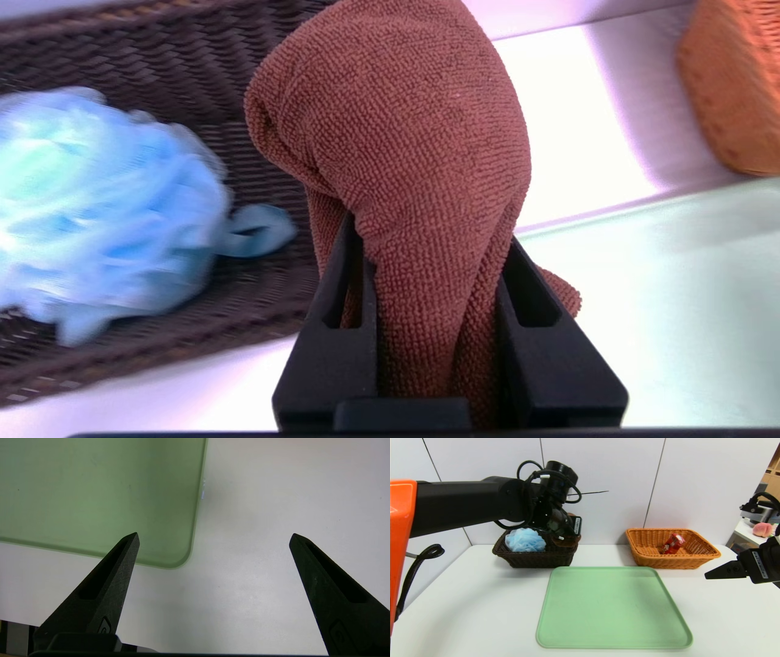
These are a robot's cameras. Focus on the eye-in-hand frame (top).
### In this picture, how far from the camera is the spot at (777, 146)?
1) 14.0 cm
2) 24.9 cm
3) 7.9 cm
2

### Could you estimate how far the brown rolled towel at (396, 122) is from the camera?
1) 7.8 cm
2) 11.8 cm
1

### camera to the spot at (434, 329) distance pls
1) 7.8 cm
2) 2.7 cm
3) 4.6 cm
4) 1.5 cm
1

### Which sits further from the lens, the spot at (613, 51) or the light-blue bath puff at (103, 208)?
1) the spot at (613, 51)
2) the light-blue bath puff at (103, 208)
1

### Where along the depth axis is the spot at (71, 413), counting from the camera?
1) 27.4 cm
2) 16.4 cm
1

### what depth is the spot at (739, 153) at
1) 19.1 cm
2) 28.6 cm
2

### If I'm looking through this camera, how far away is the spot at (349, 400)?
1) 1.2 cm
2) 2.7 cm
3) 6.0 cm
3

